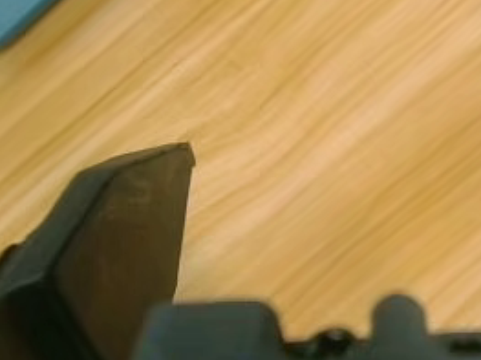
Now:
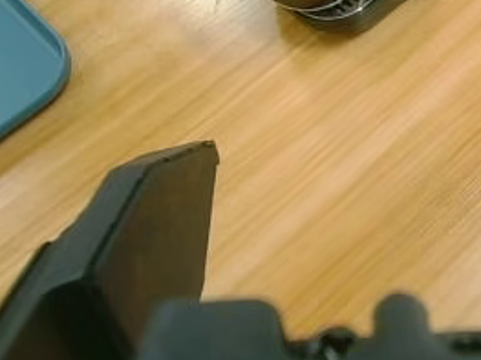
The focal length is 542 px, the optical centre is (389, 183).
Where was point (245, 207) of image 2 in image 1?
[370, 54]
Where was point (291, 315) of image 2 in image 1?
[415, 177]
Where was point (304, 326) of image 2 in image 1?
[428, 189]
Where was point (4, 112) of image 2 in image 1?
out of view
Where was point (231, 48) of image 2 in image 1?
out of view
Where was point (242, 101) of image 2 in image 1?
out of view
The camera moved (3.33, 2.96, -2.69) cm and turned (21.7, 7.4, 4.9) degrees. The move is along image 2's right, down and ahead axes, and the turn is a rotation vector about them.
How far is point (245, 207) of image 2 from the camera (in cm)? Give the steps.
Match in image 1: (370, 54)
Lens distortion: small
Without the rotation = (370, 54) rotated by (-21.7, -7.4, -4.9) degrees = (297, 267)
Disparity in y = 267 − 207 = 60 px
Pixels from centre = 267 − 183 = 84 px
Depth = (focal length × move down − pixels from centre × move ahead) / disparity = (542 × 2.96 − 84 × (-2.69)) / 60 = (1604.32 − (-225.96)) / 60 = 1830.28 / 60 = 30.5 cm
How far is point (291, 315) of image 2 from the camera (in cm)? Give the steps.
Match in image 1: (415, 177)
Lens distortion: small
Without the rotation = (415, 177) rotated by (-21.7, -7.4, -4.9) degrees = (352, 393)
Disparity in y = 393 − 315 = 78 px
Pixels from centre = 393 − 183 = 210 px
Depth = (focal length × move down − pixels from centre × move ahead) / disparity = (542 × 2.96 − 210 × (-2.69)) / 78 = (1604.32 − (-564.9)) / 78 = 2169.22 / 78 = 27.8 cm
